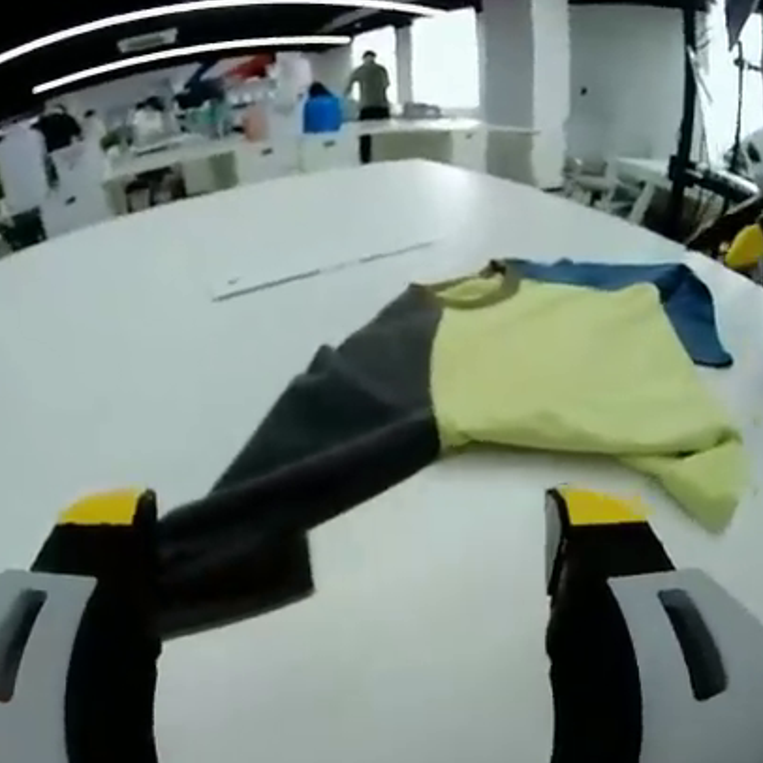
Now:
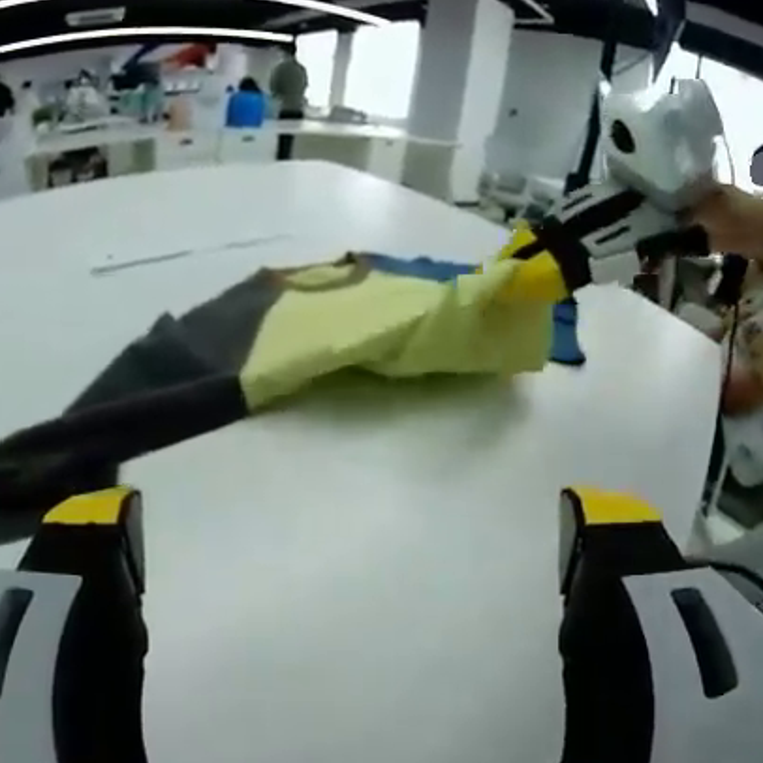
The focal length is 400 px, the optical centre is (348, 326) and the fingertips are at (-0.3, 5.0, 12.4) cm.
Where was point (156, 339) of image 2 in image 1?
[322, 377]
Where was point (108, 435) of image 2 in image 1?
[298, 501]
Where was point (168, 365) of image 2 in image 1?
[344, 407]
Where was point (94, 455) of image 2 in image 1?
[285, 527]
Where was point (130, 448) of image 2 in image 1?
[322, 512]
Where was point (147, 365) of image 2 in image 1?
[320, 410]
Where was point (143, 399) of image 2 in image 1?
[335, 455]
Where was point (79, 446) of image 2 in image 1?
[264, 517]
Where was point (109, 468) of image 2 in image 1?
[297, 537]
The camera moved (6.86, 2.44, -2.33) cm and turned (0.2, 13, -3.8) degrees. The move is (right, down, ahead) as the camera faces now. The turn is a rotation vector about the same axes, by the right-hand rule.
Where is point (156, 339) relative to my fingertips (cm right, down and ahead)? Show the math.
Same point in image 1: (322, 377)
Lens distortion: too large to triangulate
Estimated depth ≈ 29.7 cm
Right of the camera ≈ -15.5 cm
Down from the camera ≈ 1.1 cm
Offset = (right, down, depth) - fingertips = (-15.5, 1.1, 29.7) - (-0.3, 5.0, 12.4) = (-15.2, -3.9, 17.3) cm
Would the fingertips close on that exact spot? no
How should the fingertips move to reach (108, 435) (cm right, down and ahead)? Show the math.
Same point in image 1: (298, 501)
Lens distortion: too large to triangulate
Estimated depth ≈ 19.8 cm
Right of the camera ≈ -14.2 cm
Down from the camera ≈ 6.4 cm
Offset = (right, down, depth) - fingertips = (-14.2, 6.4, 19.8) - (-0.3, 5.0, 12.4) = (-13.9, 1.4, 7.4) cm
Would the fingertips close on that exact spot? no
